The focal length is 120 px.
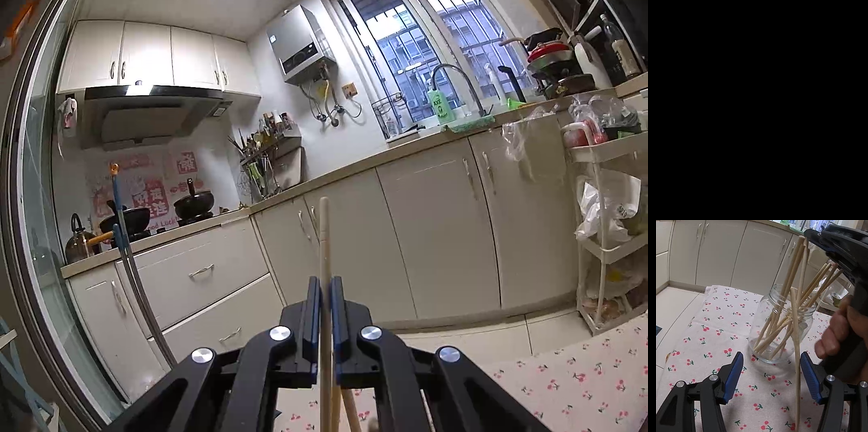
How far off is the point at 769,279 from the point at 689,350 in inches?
37.81

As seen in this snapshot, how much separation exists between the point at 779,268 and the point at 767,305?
91.4cm

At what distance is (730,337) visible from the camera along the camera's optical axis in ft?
0.732

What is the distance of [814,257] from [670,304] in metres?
1.241

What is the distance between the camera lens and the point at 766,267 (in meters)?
0.930

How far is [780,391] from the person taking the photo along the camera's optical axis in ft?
0.547

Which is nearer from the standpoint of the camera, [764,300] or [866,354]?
[866,354]

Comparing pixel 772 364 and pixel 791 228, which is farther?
pixel 791 228

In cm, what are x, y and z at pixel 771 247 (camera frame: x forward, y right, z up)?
(81.5, 6.3, 62.3)

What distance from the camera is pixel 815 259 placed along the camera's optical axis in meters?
0.747

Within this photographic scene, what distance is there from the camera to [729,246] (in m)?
0.810

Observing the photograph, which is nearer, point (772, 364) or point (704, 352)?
point (704, 352)

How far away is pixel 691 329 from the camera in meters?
0.201

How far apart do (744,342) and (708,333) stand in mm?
70

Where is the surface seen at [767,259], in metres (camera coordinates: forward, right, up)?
(0.882, 0.039, 0.546)

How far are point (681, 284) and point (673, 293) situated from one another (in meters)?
0.147

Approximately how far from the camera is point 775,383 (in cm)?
17.5

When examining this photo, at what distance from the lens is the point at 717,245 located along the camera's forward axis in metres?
0.792

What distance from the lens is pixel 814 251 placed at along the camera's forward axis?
0.704 meters

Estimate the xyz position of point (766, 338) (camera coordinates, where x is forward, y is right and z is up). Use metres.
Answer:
(0.168, 0.006, -0.017)

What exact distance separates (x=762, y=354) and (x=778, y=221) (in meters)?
1.587

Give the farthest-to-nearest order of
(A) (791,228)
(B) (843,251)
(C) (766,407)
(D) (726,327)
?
(A) (791,228) → (D) (726,327) → (C) (766,407) → (B) (843,251)

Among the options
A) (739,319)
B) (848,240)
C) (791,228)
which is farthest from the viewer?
(791,228)
